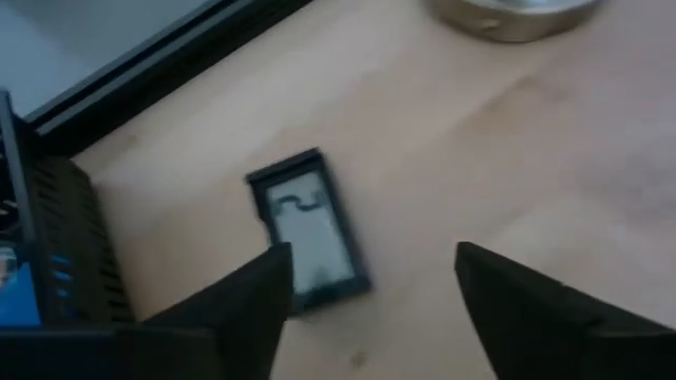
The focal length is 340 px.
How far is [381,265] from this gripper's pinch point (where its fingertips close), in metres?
0.031

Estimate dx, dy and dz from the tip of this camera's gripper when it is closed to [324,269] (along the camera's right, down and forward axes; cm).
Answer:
(-1.6, 1.0, 2.2)

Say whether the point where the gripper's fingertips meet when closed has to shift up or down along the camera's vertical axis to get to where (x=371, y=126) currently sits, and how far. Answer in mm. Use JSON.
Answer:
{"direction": "up", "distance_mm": 51}

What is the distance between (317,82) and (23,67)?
20.3 centimetres

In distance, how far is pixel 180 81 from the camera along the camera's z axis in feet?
0.615

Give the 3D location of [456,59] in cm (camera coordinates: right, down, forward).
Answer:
(5.7, -6.6, 16.7)

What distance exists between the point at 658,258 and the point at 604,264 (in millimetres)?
18

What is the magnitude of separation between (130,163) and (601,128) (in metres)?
0.222

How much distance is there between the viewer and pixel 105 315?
126mm

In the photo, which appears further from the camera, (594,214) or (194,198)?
(194,198)

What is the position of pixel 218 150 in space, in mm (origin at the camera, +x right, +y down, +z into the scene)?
(-61, -22, 170)

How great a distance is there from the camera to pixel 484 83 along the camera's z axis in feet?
0.525

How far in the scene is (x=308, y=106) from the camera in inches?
6.72

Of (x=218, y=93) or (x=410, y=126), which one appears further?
(x=218, y=93)

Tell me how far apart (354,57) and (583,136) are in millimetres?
112

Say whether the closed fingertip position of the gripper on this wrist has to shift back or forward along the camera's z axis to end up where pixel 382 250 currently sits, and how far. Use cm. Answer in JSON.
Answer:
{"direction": "forward", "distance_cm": 3.1}

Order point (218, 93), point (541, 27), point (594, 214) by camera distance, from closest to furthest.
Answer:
point (594, 214) < point (541, 27) < point (218, 93)

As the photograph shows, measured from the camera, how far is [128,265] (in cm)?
15.6

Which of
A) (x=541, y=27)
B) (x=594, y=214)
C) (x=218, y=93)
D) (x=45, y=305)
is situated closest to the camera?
(x=45, y=305)

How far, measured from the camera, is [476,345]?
0.123 m

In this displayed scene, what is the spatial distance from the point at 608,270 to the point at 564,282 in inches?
0.65

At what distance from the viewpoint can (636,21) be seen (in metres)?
0.158

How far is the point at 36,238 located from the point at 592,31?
243 millimetres

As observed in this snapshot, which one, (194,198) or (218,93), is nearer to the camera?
(194,198)

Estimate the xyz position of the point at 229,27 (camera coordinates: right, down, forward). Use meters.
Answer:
(-0.060, -0.090, 0.184)

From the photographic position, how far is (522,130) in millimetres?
149

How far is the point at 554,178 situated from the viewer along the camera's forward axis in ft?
0.457
